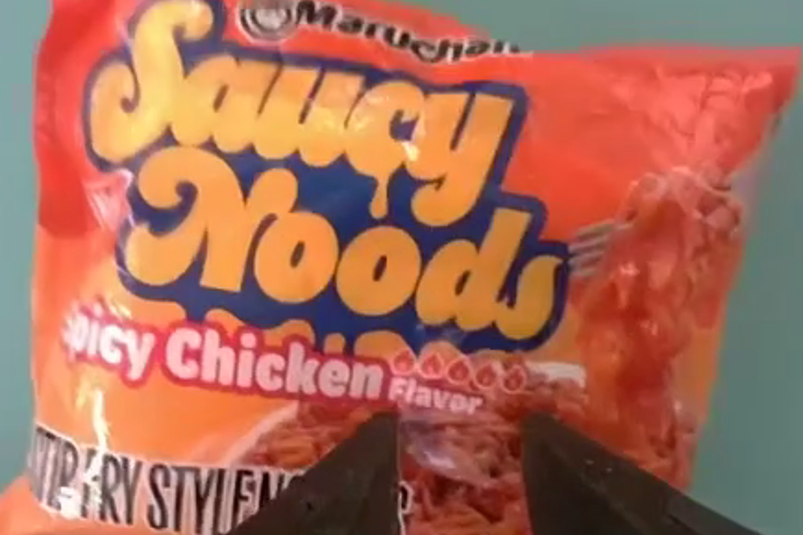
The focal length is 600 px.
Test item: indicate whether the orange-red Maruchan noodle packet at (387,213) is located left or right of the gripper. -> The orange-red Maruchan noodle packet at (387,213)? left.
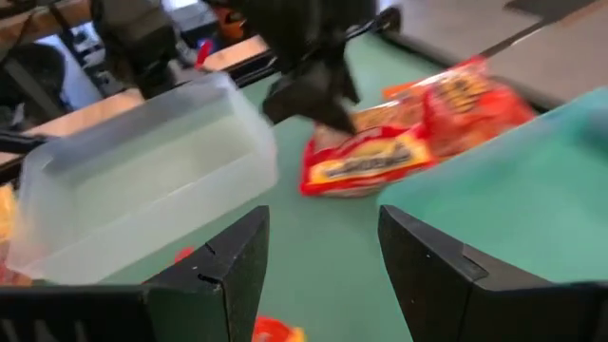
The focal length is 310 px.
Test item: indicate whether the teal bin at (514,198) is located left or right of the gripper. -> The teal bin at (514,198)? right.
